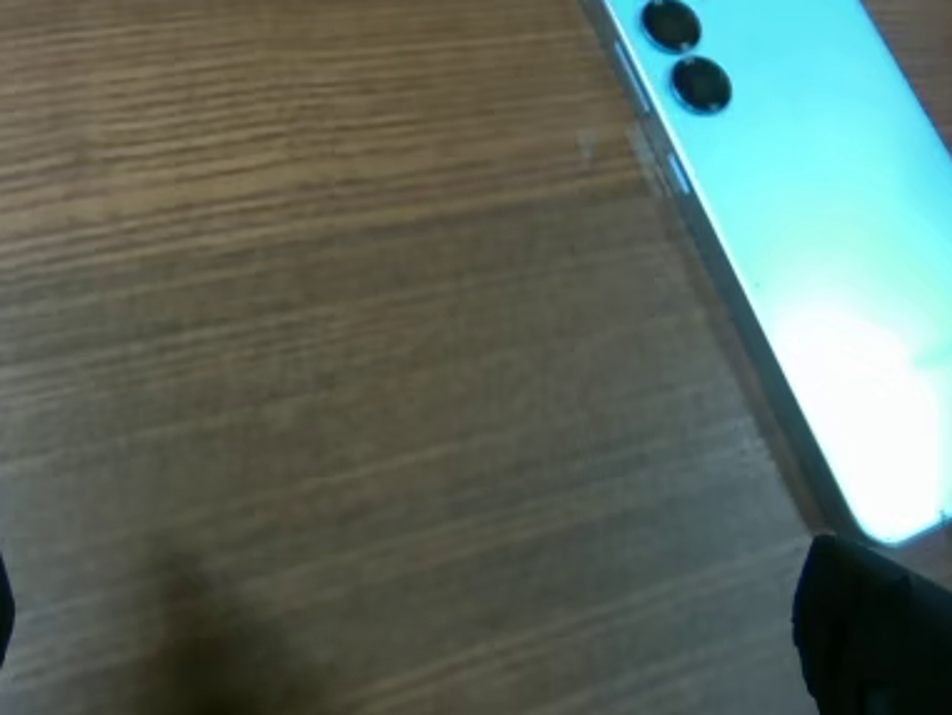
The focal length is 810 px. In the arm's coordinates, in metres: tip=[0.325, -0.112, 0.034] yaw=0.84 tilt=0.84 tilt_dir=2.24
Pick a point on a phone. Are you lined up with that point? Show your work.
Phone: at (918, 376)
Where the gripper would land, going straight down: (357, 584)
Offset right in the image ≈ 0.117 m
Offset up in the image ≈ 0.042 m
Image right, in the arm's axes = (cos(yaw), sin(yaw)) = (cos(0.84), sin(0.84)) = (0.667, 0.745)
Image up, in the arm's axes = (-sin(yaw), cos(yaw)) = (-0.745, 0.667)
Move = offset right × image right + offset up × image up = 0.117 × (0.667, 0.745) + 0.042 × (-0.745, 0.667) = (0.047, 0.115) m
Target = tip + move = (0.325, -0.112) + (0.047, 0.115) = (0.372, 0.003) m
Distance to move = √(0.047² + 0.115²) = 0.124 m
Lined up (within 0.02 m)? 0.124 ≥ 0.02, so no
